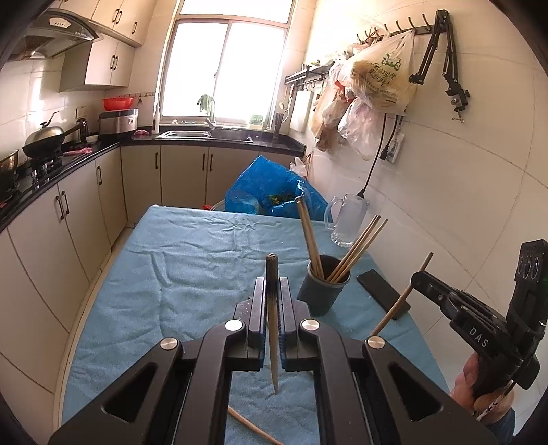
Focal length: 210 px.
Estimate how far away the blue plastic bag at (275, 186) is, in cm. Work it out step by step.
Physical size ~ 36.9 cm
Endpoints: (234, 182), (317, 191)
Apparent size = sqrt((317 - 234)**2 + (191 - 182)**2) = 83 px
Depth = focal length * physical size / apparent size = 210 * 36.9 / 83 = 93.4 cm
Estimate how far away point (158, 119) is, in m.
1.442
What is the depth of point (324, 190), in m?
1.190
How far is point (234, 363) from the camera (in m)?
0.066
